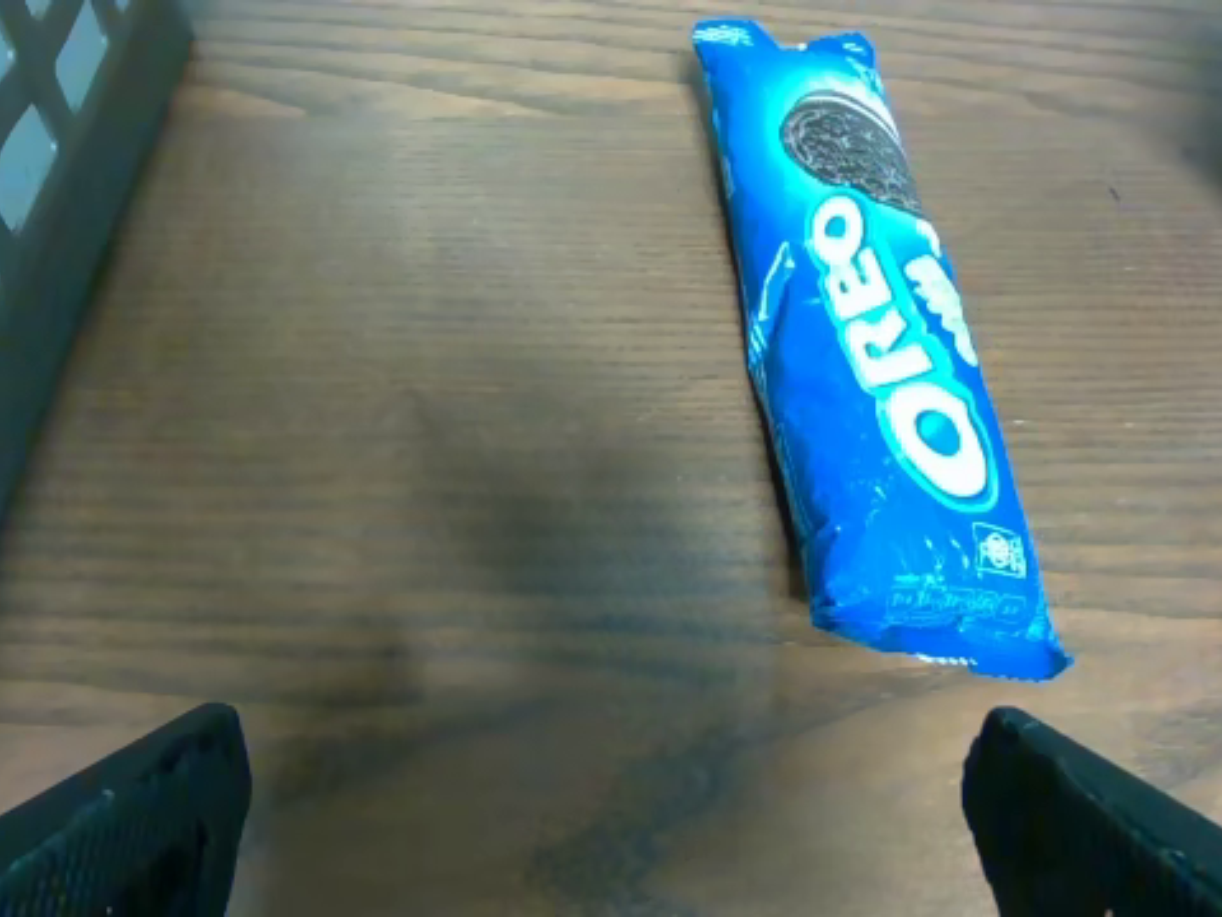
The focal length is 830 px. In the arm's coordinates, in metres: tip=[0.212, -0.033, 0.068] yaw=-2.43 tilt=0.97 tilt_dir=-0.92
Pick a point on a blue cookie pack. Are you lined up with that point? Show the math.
Blue cookie pack: pixel (877, 383)
Going straight down, the gripper lands at: (563, 825)
Offset right in the image: about 0.068 m
Offset up in the image: about 0.091 m
Image right, in the arm's axes = (cos(yaw), sin(yaw)) = (cos(-2.43), sin(-2.43)) = (-0.757, -0.653)
Image up, in the arm's axes = (-sin(yaw), cos(yaw)) = (0.653, -0.757)
Move = offset right * image right + offset up * image up = 0.068 * (-0.757, -0.653) + 0.091 * (0.653, -0.757) = (0.008, -0.113) m
Goal = tip + move = (0.212, -0.033) + (0.008, -0.113) = (0.220, -0.146) m
Length of the move = sqrt(0.008^2 + (-0.113)^2) = 0.113 m
Lined up (within 0.02 m)? 0.113 >= 0.02, so no
